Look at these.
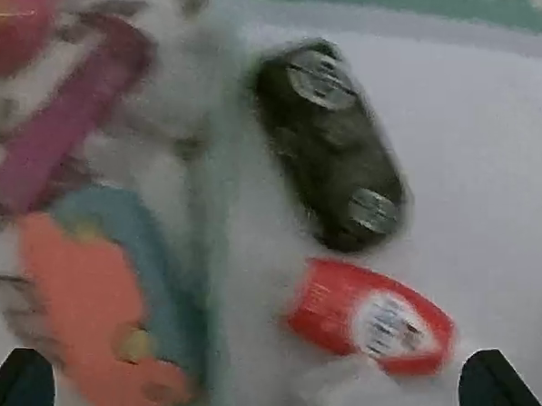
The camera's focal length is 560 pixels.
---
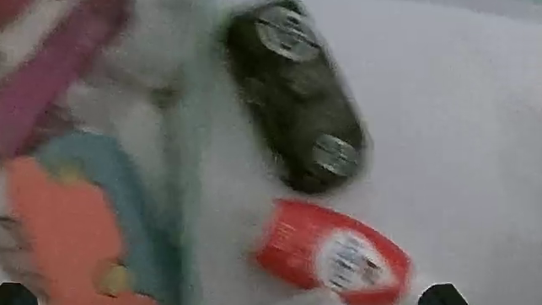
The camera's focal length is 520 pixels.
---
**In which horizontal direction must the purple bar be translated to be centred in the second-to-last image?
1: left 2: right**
2: right

